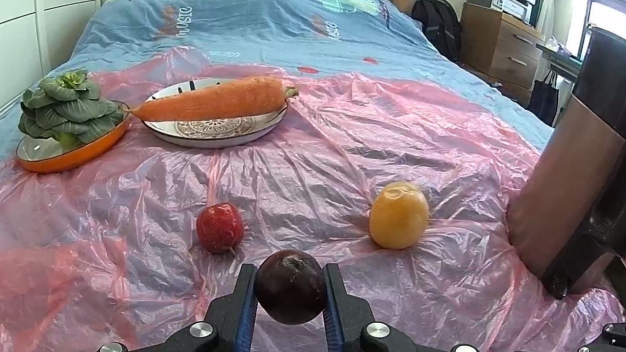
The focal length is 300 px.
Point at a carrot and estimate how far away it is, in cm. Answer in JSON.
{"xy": [256, 94], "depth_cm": 34.7}
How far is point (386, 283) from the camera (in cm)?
19.3
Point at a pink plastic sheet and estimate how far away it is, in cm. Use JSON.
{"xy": [67, 264], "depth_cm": 16.4}
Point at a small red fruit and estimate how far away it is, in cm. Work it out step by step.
Pixel: (218, 224)
Endpoints: (213, 205), (227, 251)
Size in pixels = √((227 − 213)² + (251 − 205)²) = 48 px
True size ≈ 3.3 cm
Depth = focal length × true size ÷ size in pixels = 300 × 3.3 ÷ 48 = 20.6 cm
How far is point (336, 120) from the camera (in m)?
0.370
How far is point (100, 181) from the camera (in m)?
0.240
